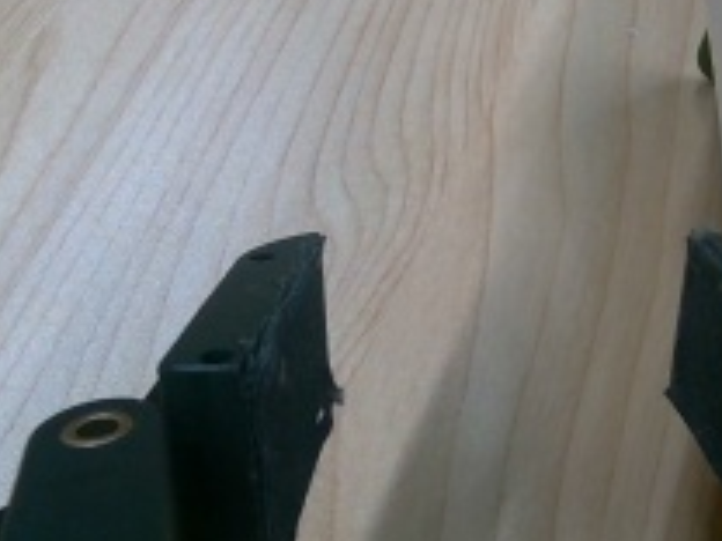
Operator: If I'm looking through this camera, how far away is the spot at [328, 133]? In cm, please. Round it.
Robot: Approximately 17 centimetres.
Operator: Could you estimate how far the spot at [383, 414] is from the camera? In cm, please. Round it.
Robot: Approximately 15 centimetres.
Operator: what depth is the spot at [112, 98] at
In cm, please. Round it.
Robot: Approximately 17 centimetres.
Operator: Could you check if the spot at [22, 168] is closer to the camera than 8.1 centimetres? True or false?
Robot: False.
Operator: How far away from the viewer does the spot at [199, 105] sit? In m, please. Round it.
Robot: Approximately 0.17 metres.
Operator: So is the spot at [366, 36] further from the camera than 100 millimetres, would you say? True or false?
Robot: True.
